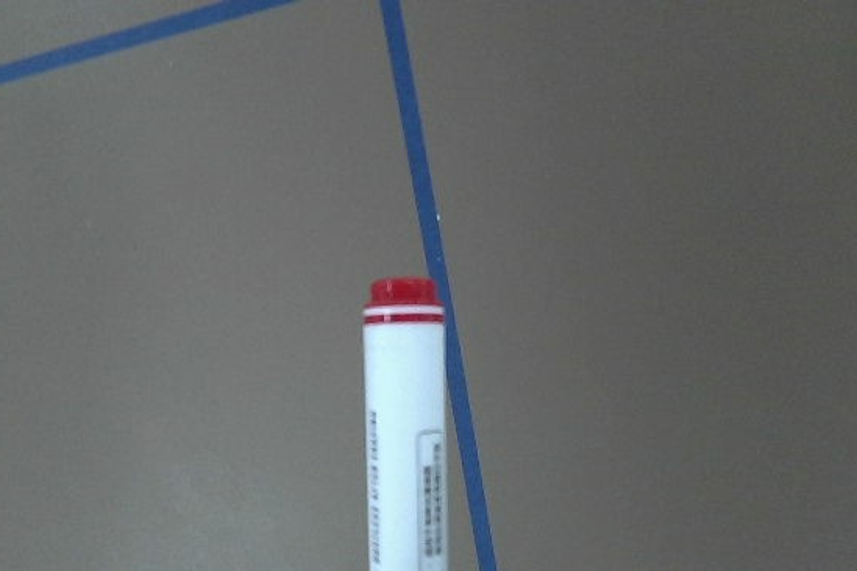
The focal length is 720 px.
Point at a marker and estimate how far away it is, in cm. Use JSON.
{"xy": [405, 312], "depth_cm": 12.3}
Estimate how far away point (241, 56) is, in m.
0.38
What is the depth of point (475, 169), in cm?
37.0
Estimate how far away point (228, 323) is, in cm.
42.0
